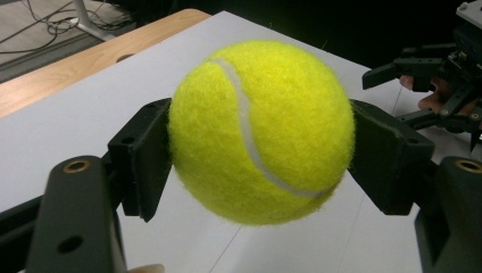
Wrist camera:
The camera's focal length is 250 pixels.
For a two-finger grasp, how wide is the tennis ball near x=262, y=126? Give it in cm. Best guess: 5.4 cm.
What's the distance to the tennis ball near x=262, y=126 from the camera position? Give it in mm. That's 59 mm.
